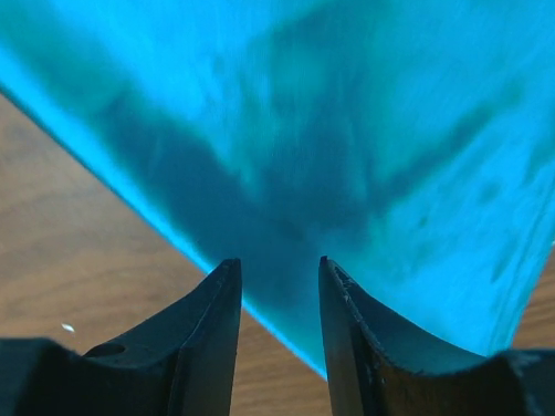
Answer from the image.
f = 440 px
Estimate the distance from the camera to point column 208, row 82. No need to be exact. Reply in plain English.

Roughly 136 millimetres.

how far apart point column 441, row 41 and point column 208, row 82
No need to be exact. Reply in plain English.

Straight line: 70 millimetres.

Is distance camera to point column 547, row 232 smaller than 300 millimetres? Reply YES or NO.

YES.

Camera-to-point column 477, row 94 range? No need to be exact. Reply in plain English.

About 129 millimetres from the camera.

How far does the camera sit from point column 441, row 41? No need to be exact. Reply in plain English.

122 millimetres.

Tell me the distance between point column 477, row 94 and point column 547, row 232. No need to be exact. Reply in plain English.

That's roughly 59 millimetres.

What's the distance from my viewpoint to point column 268, row 69? No need to be exact. Reply in plain English.

Looks like 132 millimetres.

